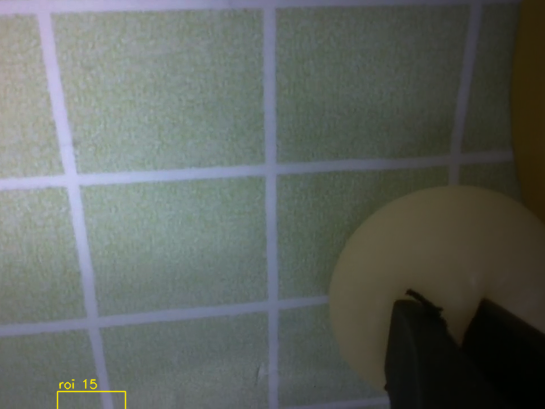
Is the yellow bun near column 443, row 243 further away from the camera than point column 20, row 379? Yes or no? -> no
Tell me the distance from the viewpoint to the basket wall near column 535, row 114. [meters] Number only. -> 0.124
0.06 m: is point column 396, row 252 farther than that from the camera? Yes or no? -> yes
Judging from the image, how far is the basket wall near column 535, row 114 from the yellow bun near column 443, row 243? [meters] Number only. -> 0.041
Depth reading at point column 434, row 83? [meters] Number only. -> 0.128
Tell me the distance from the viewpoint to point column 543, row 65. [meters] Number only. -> 0.120
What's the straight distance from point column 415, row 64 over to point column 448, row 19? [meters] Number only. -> 0.012
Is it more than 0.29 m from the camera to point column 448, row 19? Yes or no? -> no
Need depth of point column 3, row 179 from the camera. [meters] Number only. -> 0.120
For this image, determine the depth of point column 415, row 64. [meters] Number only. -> 0.126
